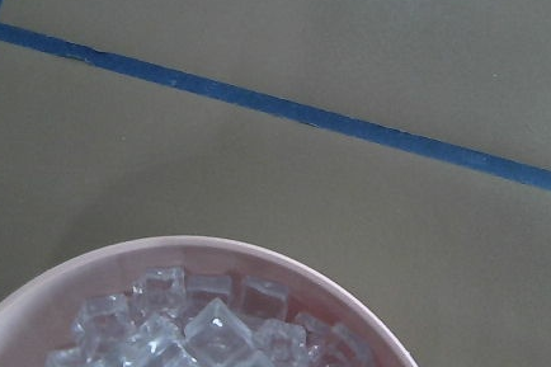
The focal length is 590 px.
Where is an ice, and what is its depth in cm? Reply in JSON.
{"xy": [264, 299], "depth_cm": 25.3}
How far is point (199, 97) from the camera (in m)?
0.323
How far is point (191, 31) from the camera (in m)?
0.328
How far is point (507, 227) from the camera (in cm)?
30.7
